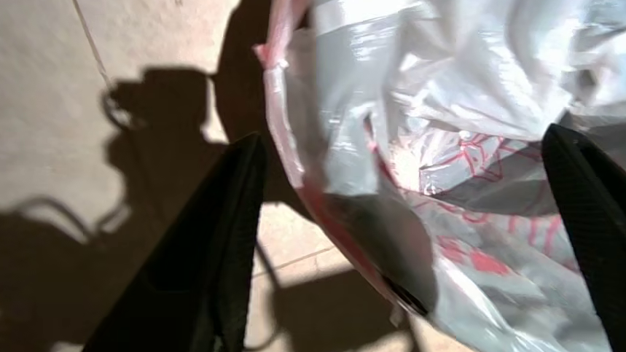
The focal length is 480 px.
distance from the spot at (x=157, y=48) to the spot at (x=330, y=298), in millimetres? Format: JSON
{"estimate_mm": 279}
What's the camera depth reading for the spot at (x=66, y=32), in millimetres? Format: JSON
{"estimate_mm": 422}
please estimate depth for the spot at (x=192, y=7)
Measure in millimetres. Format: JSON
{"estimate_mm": 432}
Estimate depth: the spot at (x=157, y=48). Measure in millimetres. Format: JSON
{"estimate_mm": 430}
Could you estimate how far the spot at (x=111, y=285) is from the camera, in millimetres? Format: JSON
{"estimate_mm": 447}
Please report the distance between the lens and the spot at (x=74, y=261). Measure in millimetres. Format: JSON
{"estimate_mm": 443}
